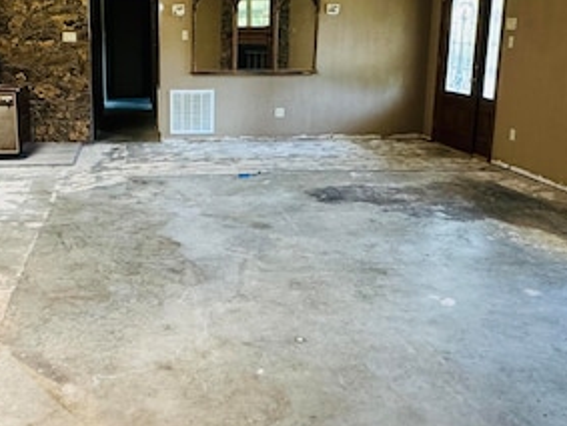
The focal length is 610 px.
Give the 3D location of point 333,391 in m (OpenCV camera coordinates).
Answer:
(0.19, 0.76, 2.80)

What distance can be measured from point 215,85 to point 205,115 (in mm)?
422

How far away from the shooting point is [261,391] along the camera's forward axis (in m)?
2.75

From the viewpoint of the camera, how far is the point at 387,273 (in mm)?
4094

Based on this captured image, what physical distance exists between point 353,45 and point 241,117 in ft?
5.80

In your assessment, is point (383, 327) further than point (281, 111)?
No

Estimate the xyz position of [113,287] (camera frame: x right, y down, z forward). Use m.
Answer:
(-1.04, 0.45, 3.60)

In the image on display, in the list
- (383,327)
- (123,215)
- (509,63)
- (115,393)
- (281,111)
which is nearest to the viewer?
(115,393)

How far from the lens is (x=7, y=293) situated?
340cm

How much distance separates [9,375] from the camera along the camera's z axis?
263 centimetres

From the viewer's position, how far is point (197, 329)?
3.21 metres

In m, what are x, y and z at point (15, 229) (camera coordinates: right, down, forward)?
(-2.08, 0.13, 4.45)

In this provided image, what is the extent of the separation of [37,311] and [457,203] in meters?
3.84

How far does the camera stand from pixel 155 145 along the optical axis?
7.71 metres

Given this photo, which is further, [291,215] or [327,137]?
[327,137]

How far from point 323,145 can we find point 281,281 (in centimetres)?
438

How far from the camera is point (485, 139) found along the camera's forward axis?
7526mm

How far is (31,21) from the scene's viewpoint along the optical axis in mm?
7082

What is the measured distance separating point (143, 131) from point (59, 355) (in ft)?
20.3

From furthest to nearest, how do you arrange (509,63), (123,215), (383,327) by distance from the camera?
(509,63)
(123,215)
(383,327)

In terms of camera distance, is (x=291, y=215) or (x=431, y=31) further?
(x=431, y=31)

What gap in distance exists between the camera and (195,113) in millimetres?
7997

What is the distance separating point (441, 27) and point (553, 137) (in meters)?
2.54
